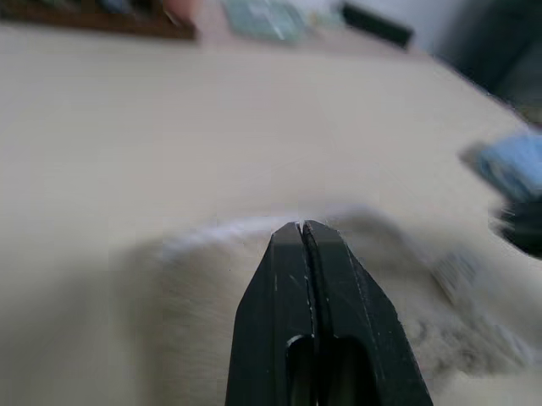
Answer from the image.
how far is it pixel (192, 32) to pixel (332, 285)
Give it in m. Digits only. 0.421
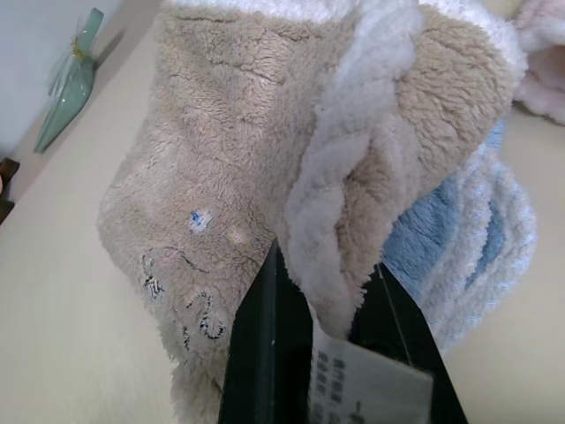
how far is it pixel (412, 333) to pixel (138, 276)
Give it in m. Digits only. 0.091
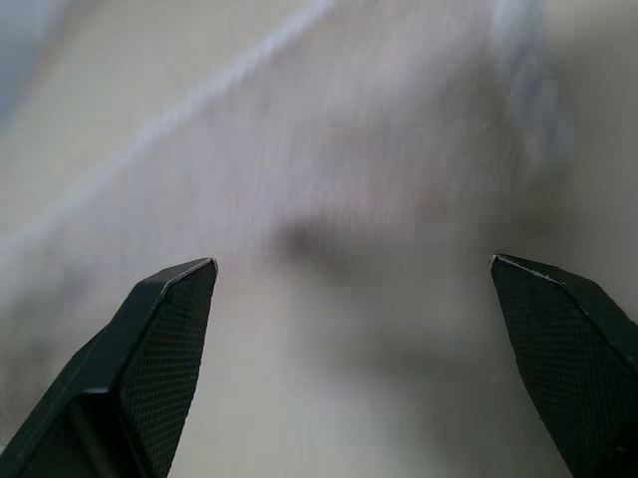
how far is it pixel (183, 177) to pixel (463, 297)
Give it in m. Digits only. 0.152
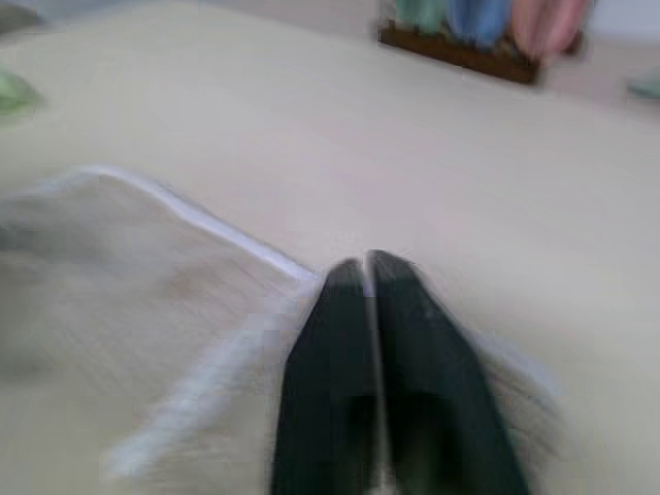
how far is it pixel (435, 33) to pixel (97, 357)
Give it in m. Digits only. 0.432
